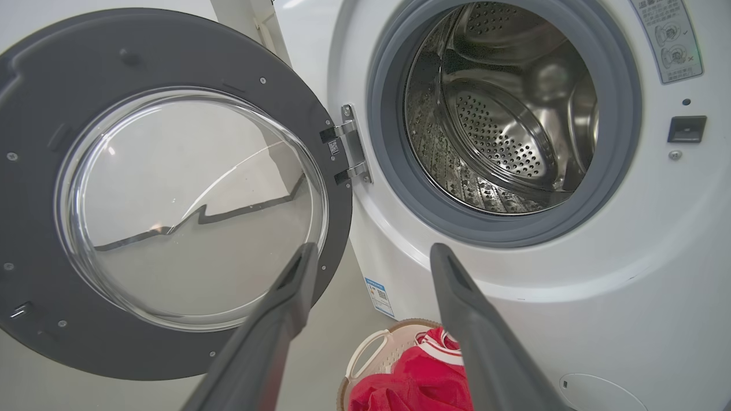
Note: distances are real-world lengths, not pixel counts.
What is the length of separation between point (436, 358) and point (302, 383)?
326mm

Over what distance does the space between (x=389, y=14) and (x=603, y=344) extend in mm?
449

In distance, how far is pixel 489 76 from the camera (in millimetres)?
548

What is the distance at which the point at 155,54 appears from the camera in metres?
0.29

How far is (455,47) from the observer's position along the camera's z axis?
55.2 centimetres

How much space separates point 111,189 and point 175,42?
6.78 inches

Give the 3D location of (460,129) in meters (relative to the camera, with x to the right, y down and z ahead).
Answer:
(0.211, -0.170, 0.633)

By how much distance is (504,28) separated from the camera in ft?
1.61

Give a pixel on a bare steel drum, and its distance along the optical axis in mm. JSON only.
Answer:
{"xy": [504, 114], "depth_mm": 573}

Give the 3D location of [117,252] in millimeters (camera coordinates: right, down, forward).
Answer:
(-275, 52, 306)

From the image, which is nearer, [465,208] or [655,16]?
[655,16]

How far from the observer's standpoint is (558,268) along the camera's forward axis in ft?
1.14

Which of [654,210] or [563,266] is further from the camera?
[563,266]

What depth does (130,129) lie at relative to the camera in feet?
0.96

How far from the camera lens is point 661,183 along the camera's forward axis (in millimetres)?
236

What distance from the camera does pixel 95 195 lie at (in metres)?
0.28

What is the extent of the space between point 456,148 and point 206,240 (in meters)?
0.53

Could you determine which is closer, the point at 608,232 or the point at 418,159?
the point at 608,232

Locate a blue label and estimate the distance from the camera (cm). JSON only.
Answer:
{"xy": [379, 295], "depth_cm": 66.6}
